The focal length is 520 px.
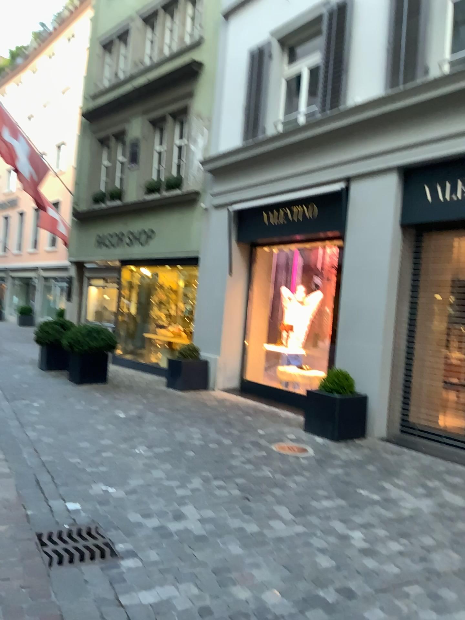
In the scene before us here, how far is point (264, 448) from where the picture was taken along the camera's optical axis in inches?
194

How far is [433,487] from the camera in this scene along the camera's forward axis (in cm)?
411

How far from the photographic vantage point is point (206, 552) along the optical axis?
2.83 meters

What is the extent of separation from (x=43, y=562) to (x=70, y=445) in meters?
2.12

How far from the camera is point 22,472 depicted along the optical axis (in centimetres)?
394

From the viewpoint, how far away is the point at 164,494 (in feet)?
12.0

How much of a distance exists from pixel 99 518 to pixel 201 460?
4.51ft

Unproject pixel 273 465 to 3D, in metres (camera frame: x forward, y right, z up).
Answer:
(4.45, 0.36, -1.39)

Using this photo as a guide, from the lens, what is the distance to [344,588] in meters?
2.54

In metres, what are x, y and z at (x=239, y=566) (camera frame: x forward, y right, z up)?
(2.69, 0.04, -1.37)

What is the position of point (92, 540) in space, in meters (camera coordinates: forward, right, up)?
(2.90, -0.78, -1.33)

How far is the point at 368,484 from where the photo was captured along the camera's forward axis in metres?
4.11

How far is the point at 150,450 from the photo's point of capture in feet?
15.2

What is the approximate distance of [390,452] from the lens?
4.95 m
